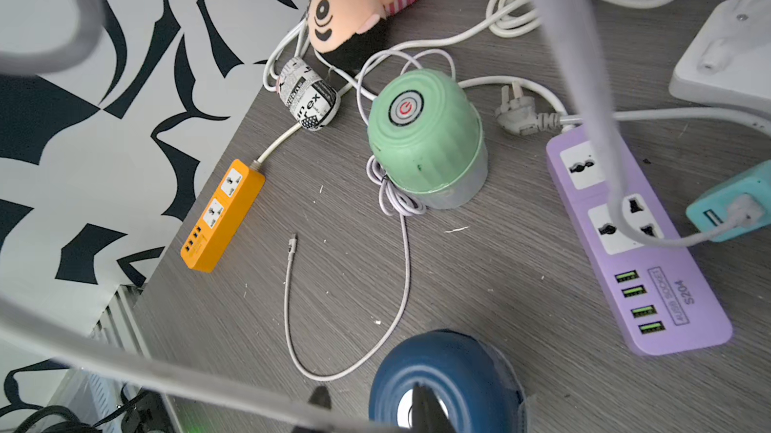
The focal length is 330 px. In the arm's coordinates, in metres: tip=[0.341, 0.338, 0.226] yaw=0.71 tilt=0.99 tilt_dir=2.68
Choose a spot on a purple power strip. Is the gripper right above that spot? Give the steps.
Purple power strip: at (669, 313)
Spot straight below the gripper: (471, 388)
Offset right in the picture ≈ 0.104 m
Offset up in the picture ≈ 0.040 m
Picture right, in the arm's axes = (cos(yaw), sin(yaw)) = (cos(0.71), sin(0.71)) = (0.758, 0.652)
Picture up, in the arm's axes = (-sin(yaw), cos(yaw)) = (-0.652, 0.758)
Move = offset right × picture right + offset up × picture up = 0.104 × (0.758, 0.652) + 0.040 × (-0.652, 0.758) = (0.053, 0.098) m
New position = tip + move = (0.341, 0.338) + (0.053, 0.098) = (0.394, 0.436) m
Distance to move = √(0.053² + 0.098²) = 0.111 m
Lined up (within 0.02 m)? 0.111 ≥ 0.02, so no
